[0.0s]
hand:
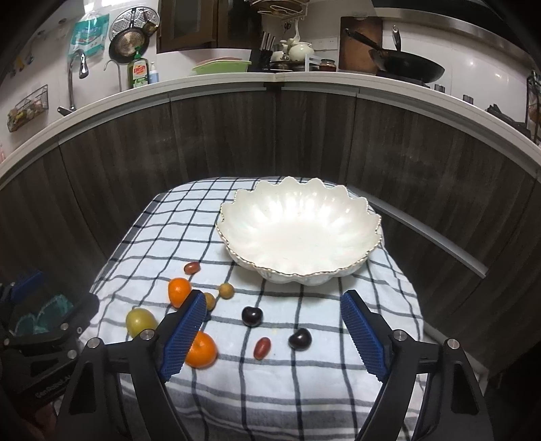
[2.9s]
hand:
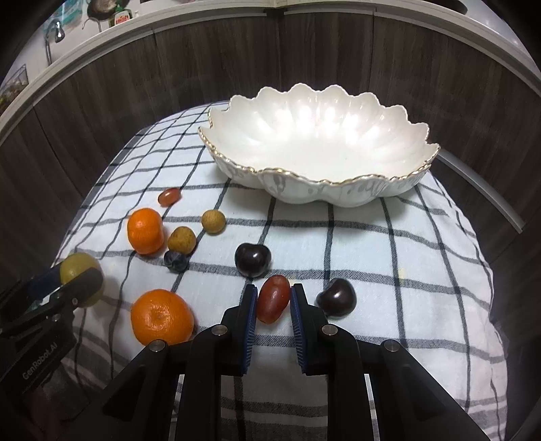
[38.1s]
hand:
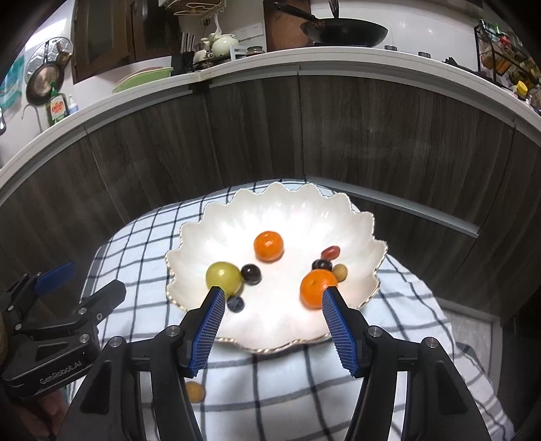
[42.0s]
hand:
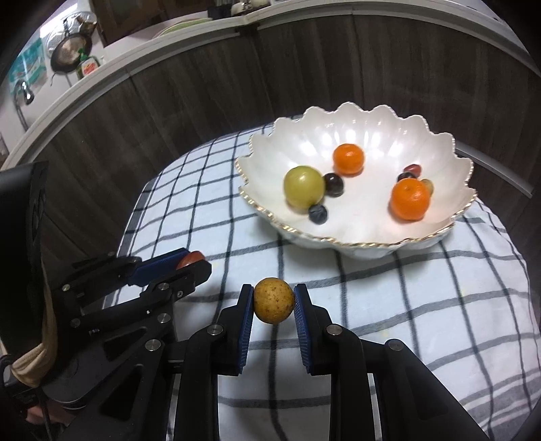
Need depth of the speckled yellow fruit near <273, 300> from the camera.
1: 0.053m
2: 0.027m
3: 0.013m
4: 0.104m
4
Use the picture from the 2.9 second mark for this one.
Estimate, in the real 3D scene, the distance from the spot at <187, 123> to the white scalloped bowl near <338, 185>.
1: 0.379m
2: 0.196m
1
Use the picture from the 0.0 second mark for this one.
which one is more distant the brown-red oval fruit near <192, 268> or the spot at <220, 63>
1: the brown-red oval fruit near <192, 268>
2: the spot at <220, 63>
2
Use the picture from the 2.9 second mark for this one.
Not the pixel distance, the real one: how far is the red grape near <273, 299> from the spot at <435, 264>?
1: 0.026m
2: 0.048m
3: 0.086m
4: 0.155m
4
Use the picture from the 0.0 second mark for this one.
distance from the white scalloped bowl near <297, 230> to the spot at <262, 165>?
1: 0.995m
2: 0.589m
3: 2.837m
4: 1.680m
2
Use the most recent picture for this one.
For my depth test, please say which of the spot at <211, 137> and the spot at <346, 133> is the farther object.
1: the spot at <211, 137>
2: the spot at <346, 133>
1
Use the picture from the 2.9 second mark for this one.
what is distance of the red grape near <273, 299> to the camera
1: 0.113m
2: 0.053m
1
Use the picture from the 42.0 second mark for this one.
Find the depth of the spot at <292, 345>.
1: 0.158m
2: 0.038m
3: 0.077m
1
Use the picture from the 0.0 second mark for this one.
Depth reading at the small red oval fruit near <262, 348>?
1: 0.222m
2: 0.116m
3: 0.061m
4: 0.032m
1
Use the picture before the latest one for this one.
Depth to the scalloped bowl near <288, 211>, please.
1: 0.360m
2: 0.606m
1
